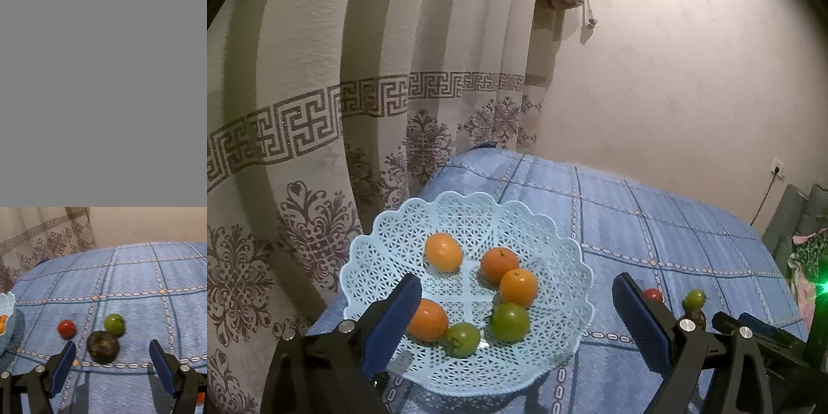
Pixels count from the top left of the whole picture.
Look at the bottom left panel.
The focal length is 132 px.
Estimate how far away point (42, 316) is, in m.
0.240
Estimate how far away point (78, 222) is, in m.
0.861
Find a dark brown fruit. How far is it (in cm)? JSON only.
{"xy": [102, 346], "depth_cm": 15.1}
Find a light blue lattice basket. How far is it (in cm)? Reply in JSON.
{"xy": [4, 301], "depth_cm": 25.8}
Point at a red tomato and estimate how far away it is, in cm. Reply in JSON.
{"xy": [66, 327], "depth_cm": 18.6}
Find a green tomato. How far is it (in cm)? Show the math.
Position in the image: (114, 323)
Edges: (105, 319), (125, 330)
Apparent size = √((125 − 105)² + (330 − 319)²) = 23 px
Actual size ≈ 3.1 cm
Distance from the camera = focal length × actual size ÷ apparent size = 132 × 3.1 ÷ 23 = 17.8 cm
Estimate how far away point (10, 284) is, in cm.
41.1
